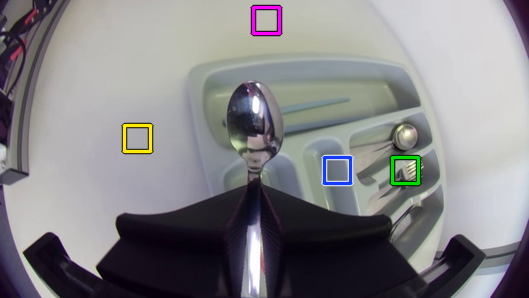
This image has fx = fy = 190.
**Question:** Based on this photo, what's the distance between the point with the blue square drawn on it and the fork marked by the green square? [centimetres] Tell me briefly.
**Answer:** About 17.6 cm, straight-line.

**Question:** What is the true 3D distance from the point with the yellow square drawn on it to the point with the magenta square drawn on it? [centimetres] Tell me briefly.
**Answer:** approx 23.6 cm

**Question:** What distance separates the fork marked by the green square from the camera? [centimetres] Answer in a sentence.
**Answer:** It's roughly 23.0 cm from the lens.

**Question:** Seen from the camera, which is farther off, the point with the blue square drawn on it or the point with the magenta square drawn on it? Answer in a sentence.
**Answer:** The point with the magenta square drawn on it, I'd say.

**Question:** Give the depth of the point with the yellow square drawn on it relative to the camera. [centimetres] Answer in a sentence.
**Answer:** Its depth is about 15.3 cm.

